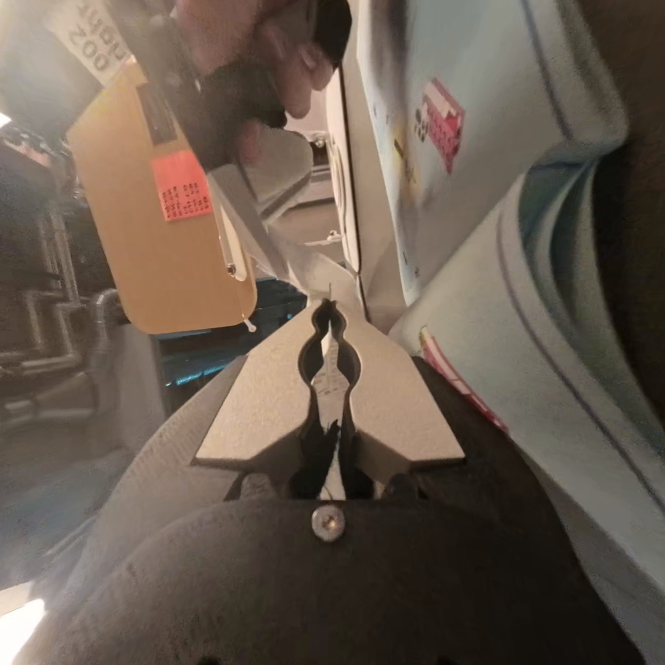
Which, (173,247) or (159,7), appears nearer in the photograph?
(159,7)

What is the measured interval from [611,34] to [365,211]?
0.235m

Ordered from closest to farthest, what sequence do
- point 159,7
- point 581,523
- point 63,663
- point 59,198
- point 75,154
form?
point 63,663 < point 581,523 < point 159,7 < point 75,154 < point 59,198

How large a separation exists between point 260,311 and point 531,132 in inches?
180.26

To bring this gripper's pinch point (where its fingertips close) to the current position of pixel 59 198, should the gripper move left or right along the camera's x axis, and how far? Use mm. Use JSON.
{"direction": "left", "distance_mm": 2284}

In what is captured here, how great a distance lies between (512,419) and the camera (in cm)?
6.1

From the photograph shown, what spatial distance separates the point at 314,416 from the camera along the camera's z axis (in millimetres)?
74

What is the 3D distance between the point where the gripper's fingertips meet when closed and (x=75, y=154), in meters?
0.499

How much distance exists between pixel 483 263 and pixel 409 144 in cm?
11.2

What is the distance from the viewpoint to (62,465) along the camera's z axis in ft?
7.702

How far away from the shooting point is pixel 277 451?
6.6cm

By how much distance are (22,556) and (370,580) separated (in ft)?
9.549

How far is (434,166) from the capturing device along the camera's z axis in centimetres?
11.4

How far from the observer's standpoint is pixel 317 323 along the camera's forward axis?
0.377 ft

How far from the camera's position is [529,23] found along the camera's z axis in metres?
0.060

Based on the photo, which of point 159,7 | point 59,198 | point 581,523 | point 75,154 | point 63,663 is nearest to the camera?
point 63,663

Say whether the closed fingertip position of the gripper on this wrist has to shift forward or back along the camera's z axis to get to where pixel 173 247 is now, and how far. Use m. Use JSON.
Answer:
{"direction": "forward", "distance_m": 0.247}

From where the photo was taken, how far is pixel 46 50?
0.138m

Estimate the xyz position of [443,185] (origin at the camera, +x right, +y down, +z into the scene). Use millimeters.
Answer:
(43, -57, 108)

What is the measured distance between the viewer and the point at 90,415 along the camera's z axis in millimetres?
2388

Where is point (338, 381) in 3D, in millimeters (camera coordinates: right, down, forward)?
(3, 28, 159)

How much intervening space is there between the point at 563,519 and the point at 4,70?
0.276 meters

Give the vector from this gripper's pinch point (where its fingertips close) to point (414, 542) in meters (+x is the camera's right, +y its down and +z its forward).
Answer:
(0.014, 0.051, -0.104)

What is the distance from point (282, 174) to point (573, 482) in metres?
0.166

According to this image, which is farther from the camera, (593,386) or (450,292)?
(450,292)

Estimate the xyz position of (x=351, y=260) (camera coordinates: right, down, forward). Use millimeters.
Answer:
(28, -105, 405)

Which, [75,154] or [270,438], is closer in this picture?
[270,438]
